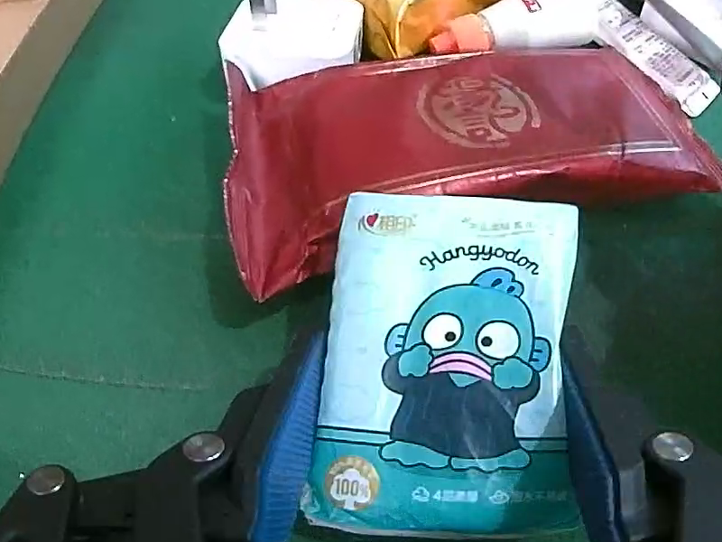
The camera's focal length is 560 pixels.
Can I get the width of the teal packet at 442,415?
Around 4.6 centimetres, I'd say.

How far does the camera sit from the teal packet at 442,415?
9.9 centimetres.

